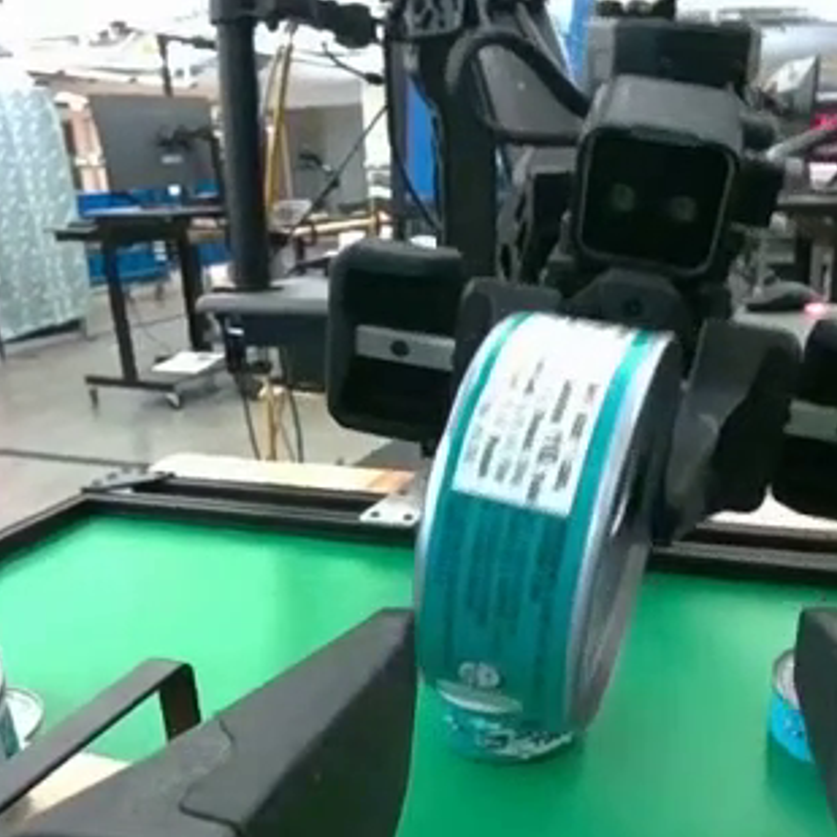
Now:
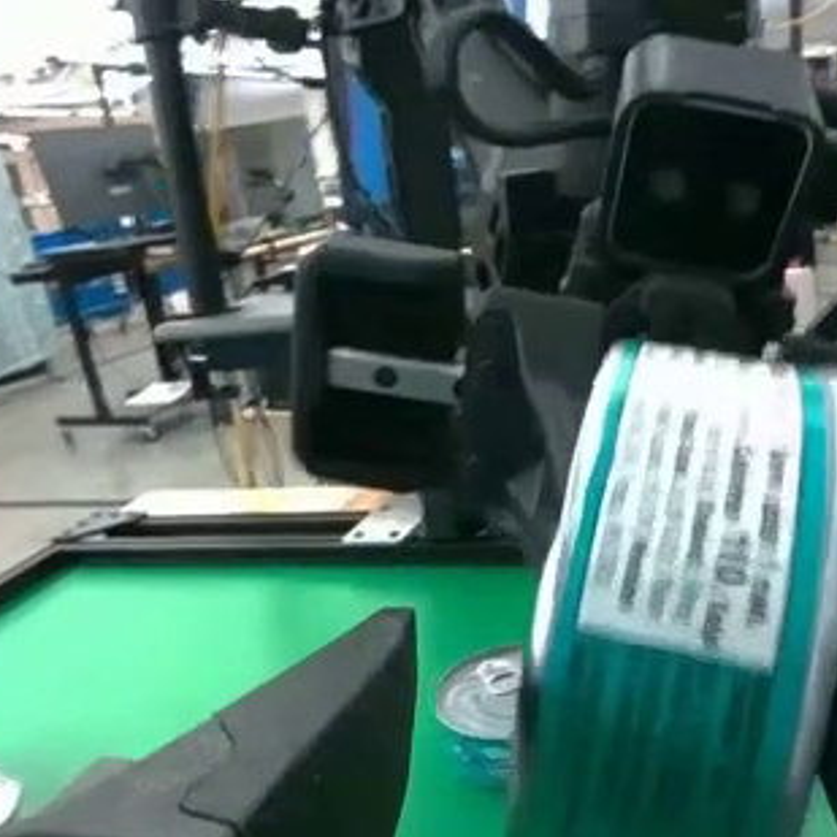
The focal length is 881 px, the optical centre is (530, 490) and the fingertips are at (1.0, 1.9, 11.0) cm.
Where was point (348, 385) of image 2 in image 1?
[370, 355]
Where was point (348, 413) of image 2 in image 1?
[370, 376]
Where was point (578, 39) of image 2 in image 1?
[603, 69]
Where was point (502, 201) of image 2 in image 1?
[529, 194]
